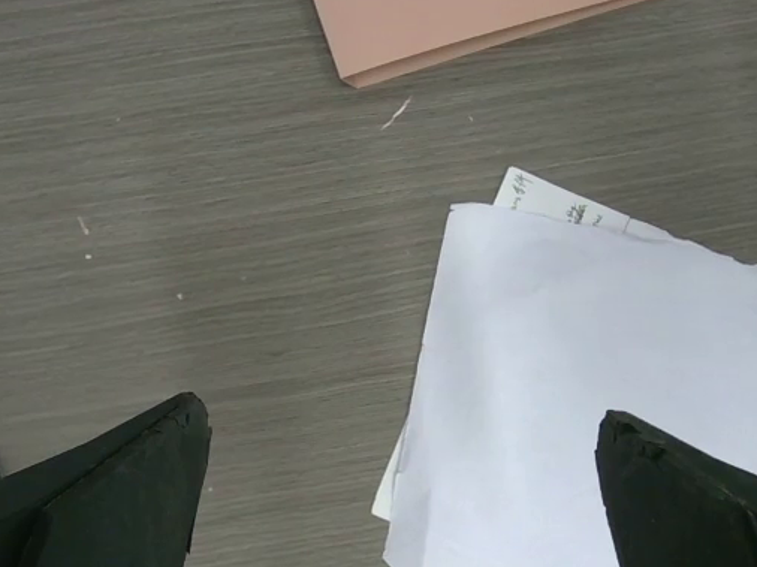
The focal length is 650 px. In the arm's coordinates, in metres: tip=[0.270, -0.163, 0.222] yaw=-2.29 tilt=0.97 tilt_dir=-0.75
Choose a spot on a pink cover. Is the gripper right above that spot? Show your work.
Pink cover: pixel (401, 27)
Going straight down, the gripper lands at: (393, 412)
Error right in the picture: about 0.005 m
Error up in the picture: about 0.210 m
Picture right, in the arm's axes = (cos(yaw), sin(yaw)) = (cos(-2.29), sin(-2.29)) = (-0.659, -0.752)
Picture up, in the arm's axes = (-sin(yaw), cos(yaw)) = (0.752, -0.659)
Move = error right * picture right + error up * picture up = 0.005 * (-0.659, -0.752) + 0.210 * (0.752, -0.659) = (0.155, -0.142) m
Goal = tip + move = (0.270, -0.163) + (0.155, -0.142) = (0.425, -0.305) m
Length of the move = sqrt(0.155^2 + (-0.142)^2) = 0.210 m
Lined up (within 0.02 m)? 0.210 >= 0.02, so no
